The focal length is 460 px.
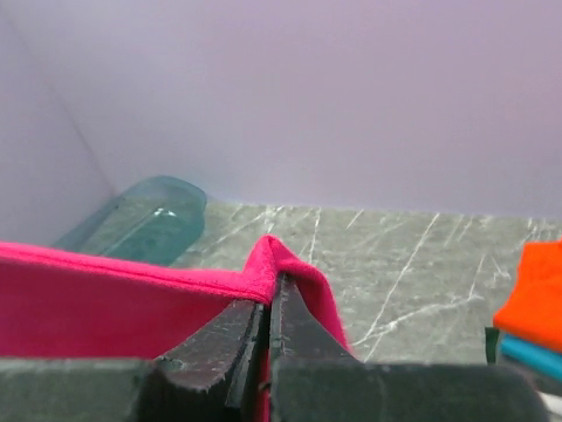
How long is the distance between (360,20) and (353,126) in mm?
188

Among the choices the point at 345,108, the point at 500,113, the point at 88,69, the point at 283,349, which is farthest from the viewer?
the point at 88,69

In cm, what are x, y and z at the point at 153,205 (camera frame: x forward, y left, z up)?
(111.8, 30.6, 1.2)

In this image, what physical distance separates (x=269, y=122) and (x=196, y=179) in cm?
27.6

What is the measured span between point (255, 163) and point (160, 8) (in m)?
0.34

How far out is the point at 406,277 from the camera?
786mm

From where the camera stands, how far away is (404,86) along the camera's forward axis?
2.441ft

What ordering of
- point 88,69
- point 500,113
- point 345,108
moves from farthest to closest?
point 88,69, point 345,108, point 500,113

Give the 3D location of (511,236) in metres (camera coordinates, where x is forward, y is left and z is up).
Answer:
(0.798, -0.405, -0.044)

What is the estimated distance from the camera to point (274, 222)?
3.218 ft

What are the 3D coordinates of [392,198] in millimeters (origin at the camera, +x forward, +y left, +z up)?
(907, -221, 24)

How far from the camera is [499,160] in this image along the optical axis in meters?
0.77

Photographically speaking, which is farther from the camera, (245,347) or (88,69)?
(88,69)

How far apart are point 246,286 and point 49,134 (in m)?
1.08

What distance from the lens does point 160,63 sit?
0.89 meters

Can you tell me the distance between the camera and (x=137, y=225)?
42.84 inches

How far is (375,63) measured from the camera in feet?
2.42

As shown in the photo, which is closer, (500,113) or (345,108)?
(500,113)

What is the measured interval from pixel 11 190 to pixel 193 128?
0.40m

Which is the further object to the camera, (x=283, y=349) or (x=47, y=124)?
(x=47, y=124)

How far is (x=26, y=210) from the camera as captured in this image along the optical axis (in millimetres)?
1001

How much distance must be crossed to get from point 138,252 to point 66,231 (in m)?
0.22

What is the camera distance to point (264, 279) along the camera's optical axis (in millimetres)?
128
